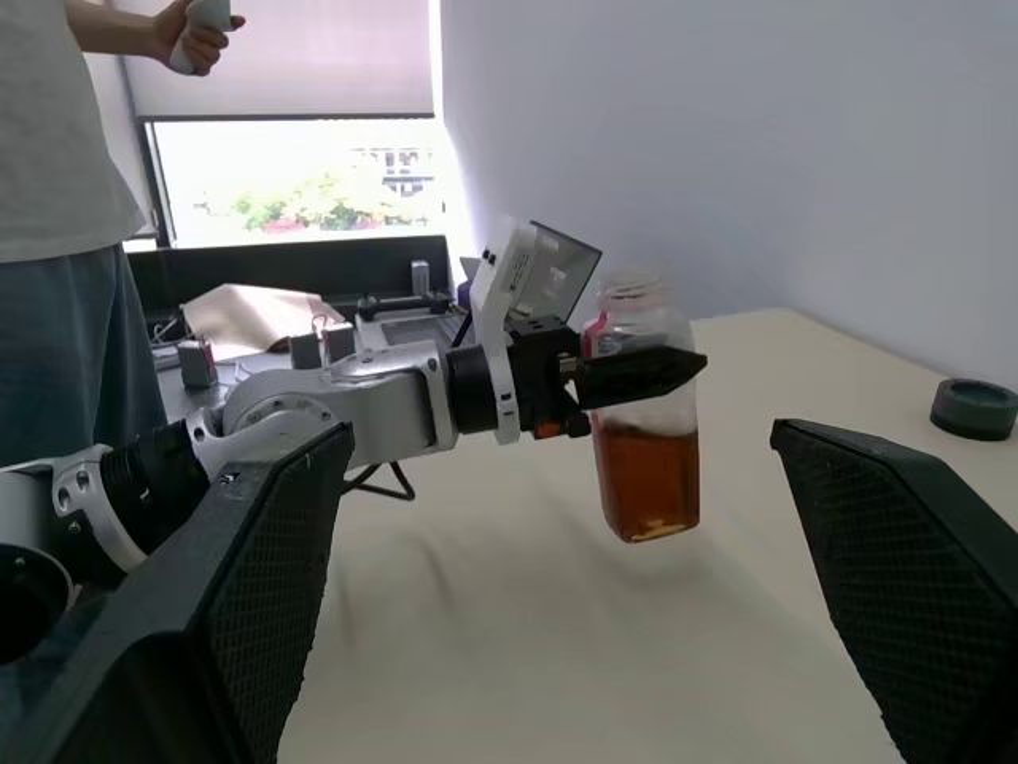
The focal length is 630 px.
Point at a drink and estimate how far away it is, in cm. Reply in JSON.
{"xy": [648, 470], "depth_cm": 35.2}
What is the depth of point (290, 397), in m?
0.294
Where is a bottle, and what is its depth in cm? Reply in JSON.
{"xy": [644, 438], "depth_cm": 34.4}
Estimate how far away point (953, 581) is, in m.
0.064
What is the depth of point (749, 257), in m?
0.870
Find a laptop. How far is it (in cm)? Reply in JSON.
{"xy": [549, 277], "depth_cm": 30.6}
